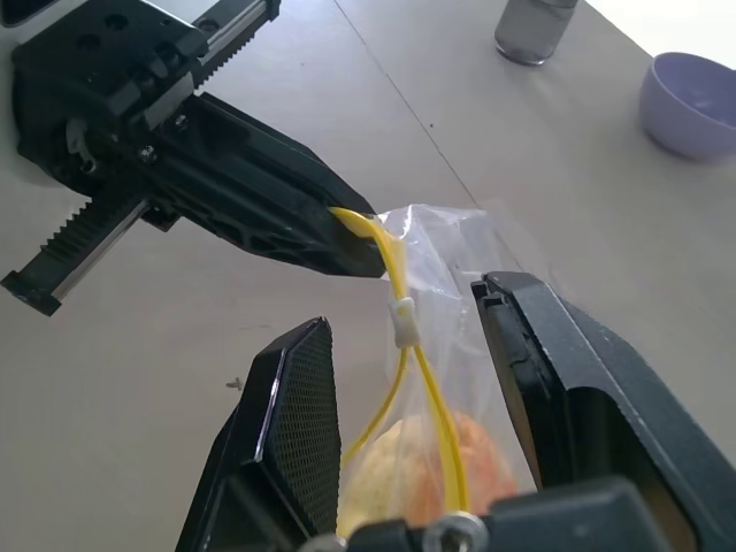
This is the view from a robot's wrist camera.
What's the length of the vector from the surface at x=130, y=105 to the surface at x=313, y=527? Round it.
10 cm
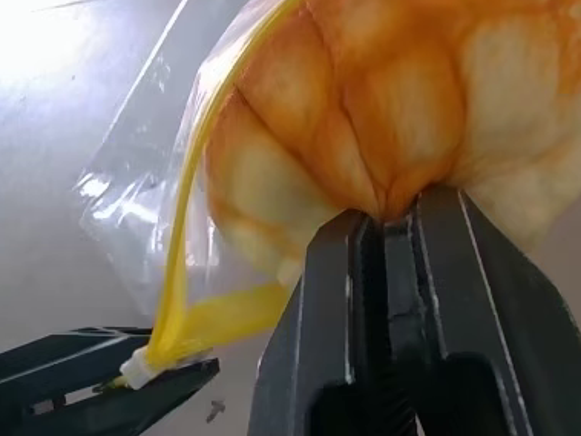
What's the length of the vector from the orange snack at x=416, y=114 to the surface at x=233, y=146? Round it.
3 cm
